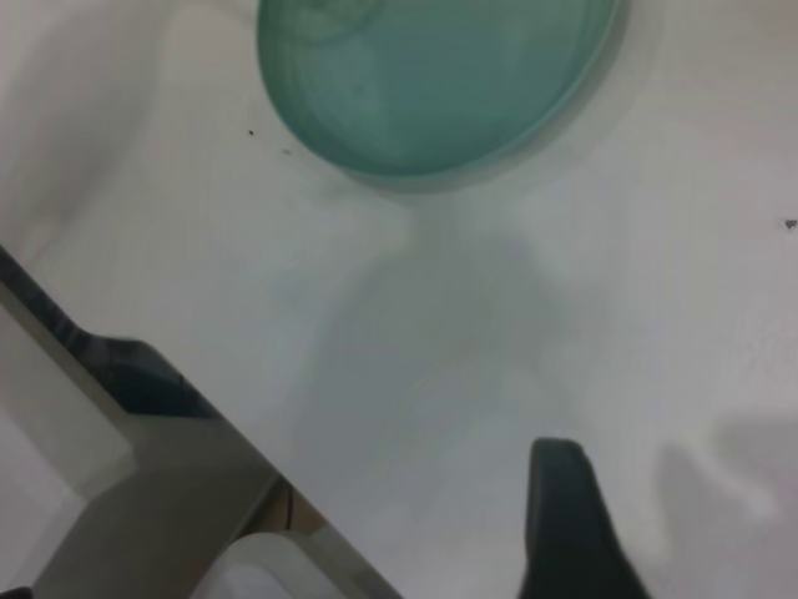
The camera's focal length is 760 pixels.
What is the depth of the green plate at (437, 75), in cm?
40.0
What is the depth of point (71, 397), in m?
0.902
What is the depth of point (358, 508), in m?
0.379
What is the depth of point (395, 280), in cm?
39.5
